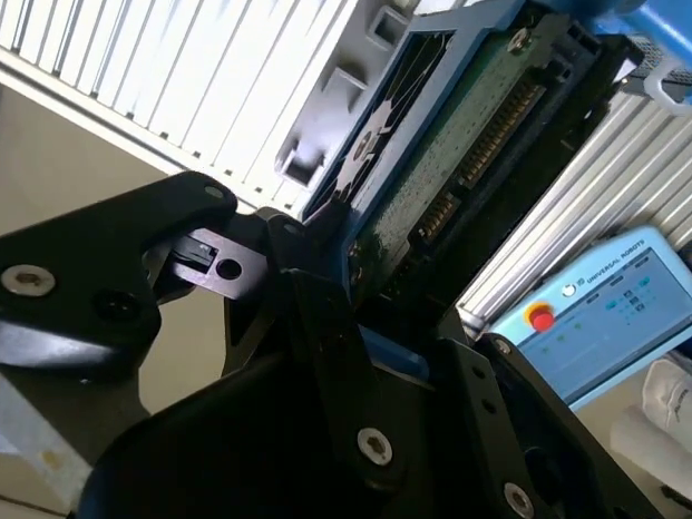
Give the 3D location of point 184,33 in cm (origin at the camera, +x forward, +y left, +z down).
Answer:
(44.4, 16.5, -23.1)

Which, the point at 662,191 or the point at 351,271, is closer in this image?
the point at 351,271

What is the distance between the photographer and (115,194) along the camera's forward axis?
1397mm

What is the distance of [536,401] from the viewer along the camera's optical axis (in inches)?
4.19

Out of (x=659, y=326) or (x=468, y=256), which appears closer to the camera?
(x=468, y=256)

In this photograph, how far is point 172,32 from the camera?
1.455 feet

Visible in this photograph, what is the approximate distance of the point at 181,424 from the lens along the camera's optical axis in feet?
0.209

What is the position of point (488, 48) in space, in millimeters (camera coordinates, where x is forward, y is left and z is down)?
(115, -38, -56)

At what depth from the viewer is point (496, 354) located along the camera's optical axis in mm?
118

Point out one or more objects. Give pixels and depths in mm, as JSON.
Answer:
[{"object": "blue teach pendant", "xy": [604, 312], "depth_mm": 584}]

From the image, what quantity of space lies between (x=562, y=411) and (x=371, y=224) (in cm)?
7.0

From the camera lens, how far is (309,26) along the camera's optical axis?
0.441m

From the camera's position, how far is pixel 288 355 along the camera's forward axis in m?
0.087

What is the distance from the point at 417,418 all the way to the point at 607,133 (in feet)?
1.736

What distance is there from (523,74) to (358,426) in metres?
0.081

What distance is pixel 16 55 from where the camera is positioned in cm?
45.3

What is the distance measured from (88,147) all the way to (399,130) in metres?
1.452
